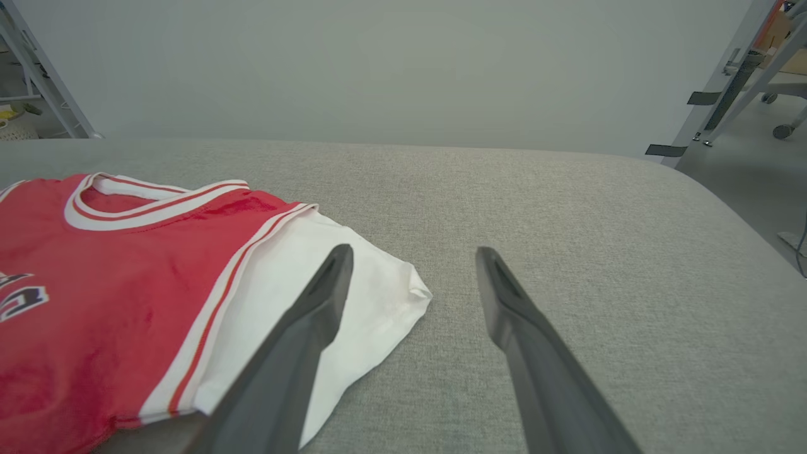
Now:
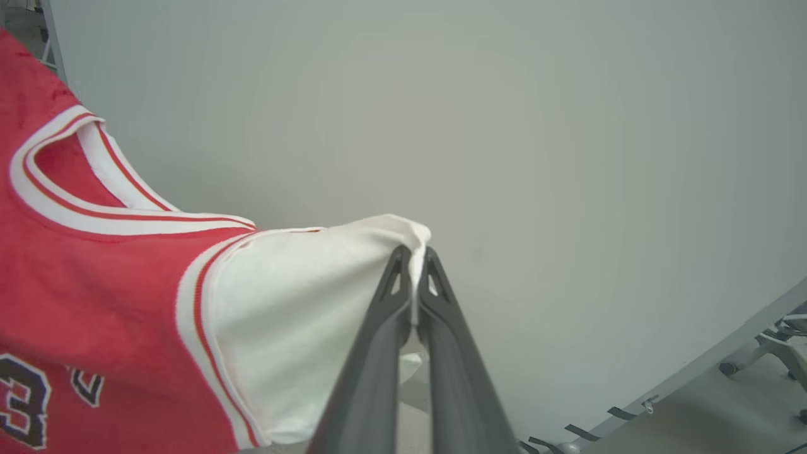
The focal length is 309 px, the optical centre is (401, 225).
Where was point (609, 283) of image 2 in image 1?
out of view
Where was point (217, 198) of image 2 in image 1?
[218, 52]
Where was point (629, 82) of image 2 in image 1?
out of view
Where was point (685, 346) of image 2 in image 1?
out of view
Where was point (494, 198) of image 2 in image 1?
out of view
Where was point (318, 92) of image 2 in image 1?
out of view
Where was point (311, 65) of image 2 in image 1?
out of view
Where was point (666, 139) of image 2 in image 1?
out of view
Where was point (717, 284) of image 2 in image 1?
out of view
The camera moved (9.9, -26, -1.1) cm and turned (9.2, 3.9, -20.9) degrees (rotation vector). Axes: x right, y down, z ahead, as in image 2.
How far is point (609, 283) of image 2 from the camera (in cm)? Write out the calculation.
In image 1: out of view, so can't triangulate
Depth by eye ≈ 40.4 cm
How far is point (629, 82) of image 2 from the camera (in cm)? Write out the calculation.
In image 1: out of view, so can't triangulate
Depth by eye ≈ 29.6 cm
